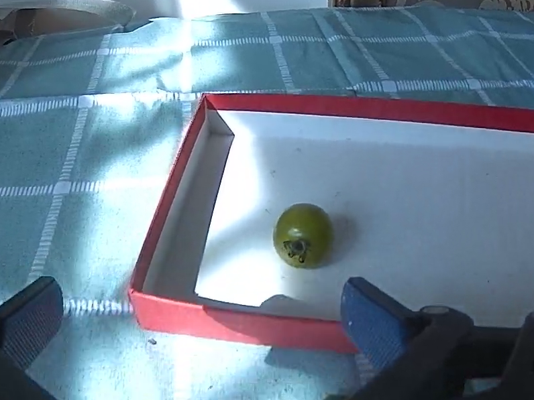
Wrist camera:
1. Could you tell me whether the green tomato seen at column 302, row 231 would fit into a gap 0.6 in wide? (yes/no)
No.
